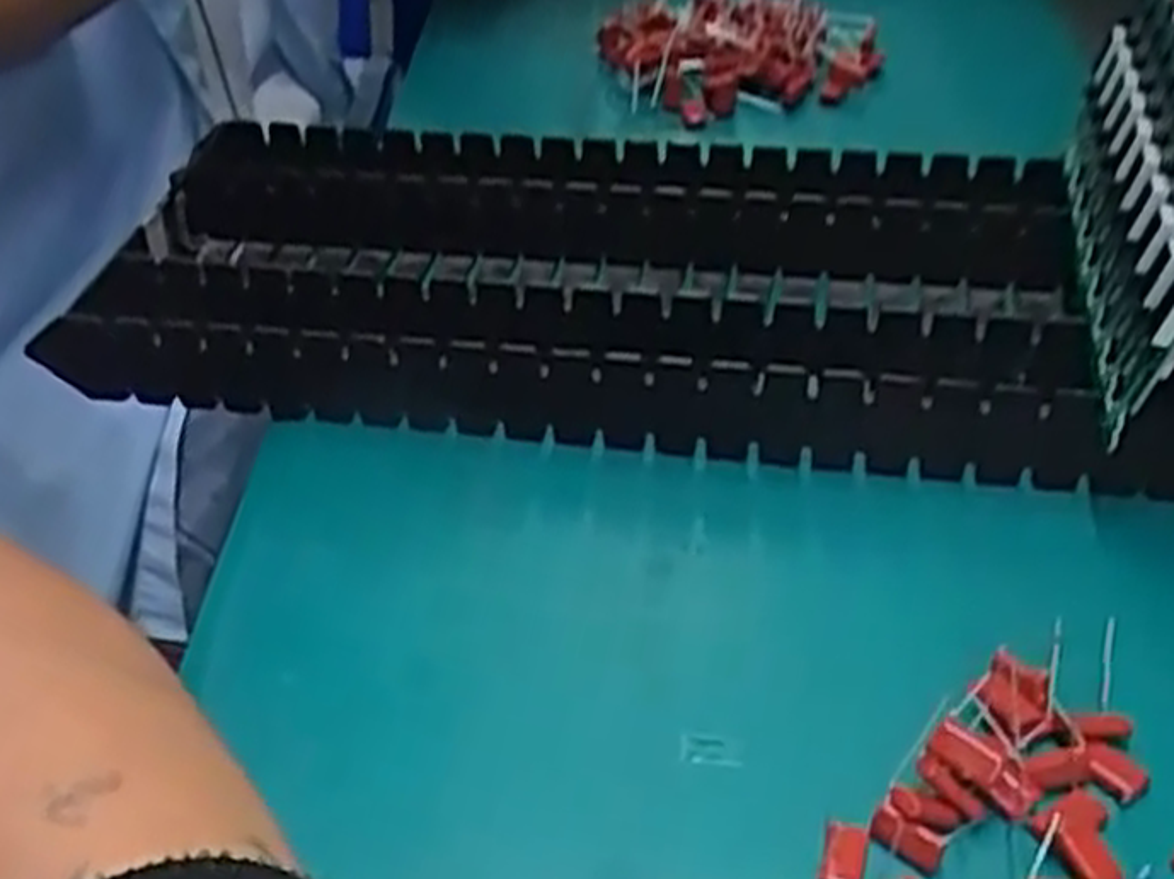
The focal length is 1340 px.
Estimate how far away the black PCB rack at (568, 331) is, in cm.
44.1
